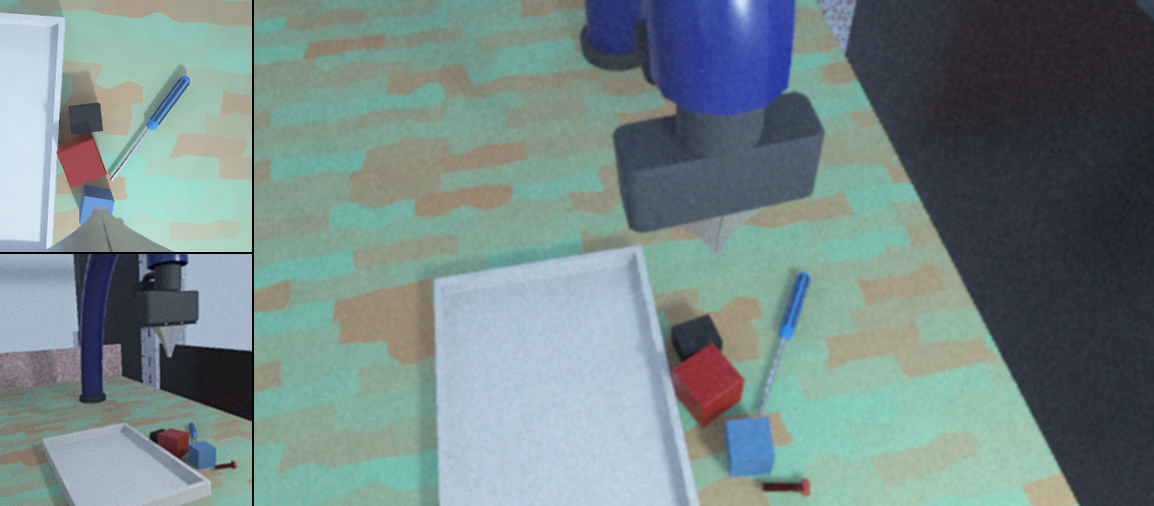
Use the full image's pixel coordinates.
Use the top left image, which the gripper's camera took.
How far back from the lens is the cube at pixel (81, 160), in metres? 0.262 m
Find the depth of the spot at pixel (114, 168). (Unit: metres) 0.316 m
Is the spot at pixel (7, 74) or the spot at pixel (67, 232) the nearer one? the spot at pixel (7, 74)
Distance between the cube at pixel (81, 160) and the block at pixel (85, 118) please
(Unit: metres) 0.047 m
So how far is the spot at pixel (7, 74) from the screwdriver at pixel (159, 116), in metres? 0.188 m
Which of the block at pixel (85, 118) and the spot at pixel (199, 244) is at the front, depth-wise? the block at pixel (85, 118)
What is the depth value of the screwdriver at pixel (159, 116), in metres? 0.304 m
